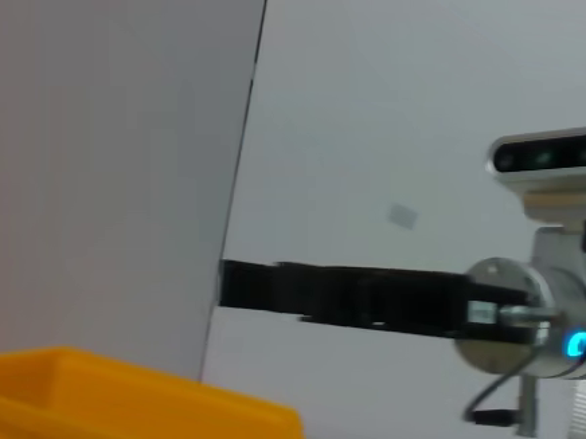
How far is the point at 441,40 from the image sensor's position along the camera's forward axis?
2.844ft

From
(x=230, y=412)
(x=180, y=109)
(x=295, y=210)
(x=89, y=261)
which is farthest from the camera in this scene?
(x=295, y=210)

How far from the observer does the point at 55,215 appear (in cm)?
65.0

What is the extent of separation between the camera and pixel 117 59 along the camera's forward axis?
69.2 centimetres

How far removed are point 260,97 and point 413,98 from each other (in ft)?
0.571

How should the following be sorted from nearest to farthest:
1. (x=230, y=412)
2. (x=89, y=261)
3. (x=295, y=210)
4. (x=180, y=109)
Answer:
(x=230, y=412) → (x=89, y=261) → (x=180, y=109) → (x=295, y=210)

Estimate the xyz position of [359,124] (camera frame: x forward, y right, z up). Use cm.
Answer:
(88.9, 7.2, 10.4)

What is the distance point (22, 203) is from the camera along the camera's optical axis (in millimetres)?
612

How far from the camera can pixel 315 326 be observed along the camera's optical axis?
2.926 feet

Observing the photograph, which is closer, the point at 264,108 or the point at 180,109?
the point at 180,109

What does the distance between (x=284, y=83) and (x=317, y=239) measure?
17.9 centimetres

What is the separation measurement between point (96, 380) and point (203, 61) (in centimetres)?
37.7

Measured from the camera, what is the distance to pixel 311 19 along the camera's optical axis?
0.913m

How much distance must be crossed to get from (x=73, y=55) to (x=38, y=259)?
6.21 inches

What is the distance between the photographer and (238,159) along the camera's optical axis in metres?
0.928

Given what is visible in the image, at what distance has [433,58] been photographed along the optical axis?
868mm

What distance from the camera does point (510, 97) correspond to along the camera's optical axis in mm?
841

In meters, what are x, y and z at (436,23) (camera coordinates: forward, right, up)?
(0.869, 0.152, 0.208)

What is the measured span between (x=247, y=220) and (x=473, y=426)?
0.331m

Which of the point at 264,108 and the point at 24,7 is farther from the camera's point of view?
the point at 264,108

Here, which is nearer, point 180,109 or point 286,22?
point 180,109

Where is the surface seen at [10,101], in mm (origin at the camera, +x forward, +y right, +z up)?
(586, -195, 82)

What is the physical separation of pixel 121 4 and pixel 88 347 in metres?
0.290
